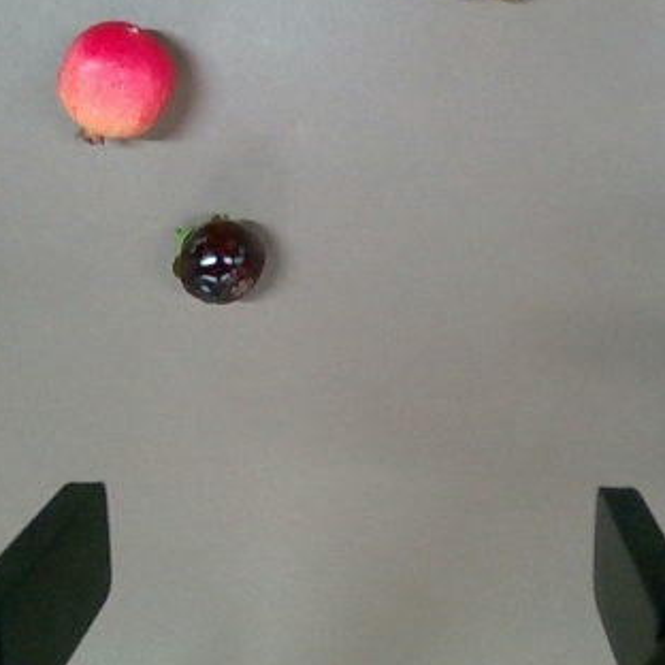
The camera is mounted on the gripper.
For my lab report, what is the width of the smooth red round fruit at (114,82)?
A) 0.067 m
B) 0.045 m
A
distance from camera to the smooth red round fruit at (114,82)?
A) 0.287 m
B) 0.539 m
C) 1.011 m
B
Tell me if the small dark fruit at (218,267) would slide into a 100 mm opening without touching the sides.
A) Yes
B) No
A
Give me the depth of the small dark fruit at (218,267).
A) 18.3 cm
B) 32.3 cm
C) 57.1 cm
C
